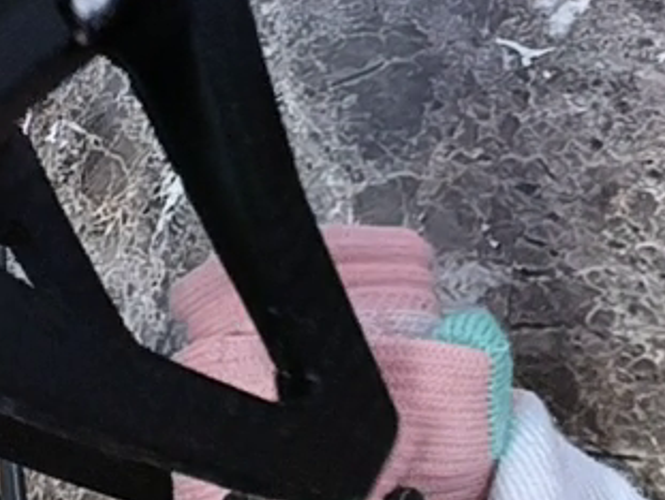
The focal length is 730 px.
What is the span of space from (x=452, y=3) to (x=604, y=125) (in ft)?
0.23

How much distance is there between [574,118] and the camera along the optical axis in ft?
0.50

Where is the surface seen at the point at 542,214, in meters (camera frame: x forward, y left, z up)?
(0.146, -0.043, 0.007)

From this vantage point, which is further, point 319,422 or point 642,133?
point 642,133

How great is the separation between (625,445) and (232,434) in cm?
7.1

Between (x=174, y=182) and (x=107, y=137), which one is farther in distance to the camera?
(x=107, y=137)

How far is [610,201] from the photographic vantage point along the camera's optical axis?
13.8 cm

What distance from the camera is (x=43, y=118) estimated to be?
0.31 metres

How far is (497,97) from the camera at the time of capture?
168 millimetres

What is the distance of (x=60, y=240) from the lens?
0.426 feet

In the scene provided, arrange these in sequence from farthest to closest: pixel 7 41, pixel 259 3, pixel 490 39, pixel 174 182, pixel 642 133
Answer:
pixel 259 3 > pixel 174 182 > pixel 490 39 > pixel 642 133 > pixel 7 41

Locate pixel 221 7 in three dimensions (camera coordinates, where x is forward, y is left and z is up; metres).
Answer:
(0.072, 0.012, 0.025)

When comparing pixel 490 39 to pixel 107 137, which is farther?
pixel 107 137

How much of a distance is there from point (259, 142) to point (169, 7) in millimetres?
17

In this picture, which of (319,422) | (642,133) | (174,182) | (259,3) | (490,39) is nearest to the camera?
(319,422)

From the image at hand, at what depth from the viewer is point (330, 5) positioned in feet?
0.75

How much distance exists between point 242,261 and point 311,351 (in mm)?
13

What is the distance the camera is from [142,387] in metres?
0.07

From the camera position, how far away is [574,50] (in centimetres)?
16.2

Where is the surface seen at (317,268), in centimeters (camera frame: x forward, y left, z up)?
(8.3, 0.2, -0.2)

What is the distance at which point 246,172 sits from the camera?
0.253 ft

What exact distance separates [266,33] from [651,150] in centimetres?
14.7

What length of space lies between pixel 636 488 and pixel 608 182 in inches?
2.42
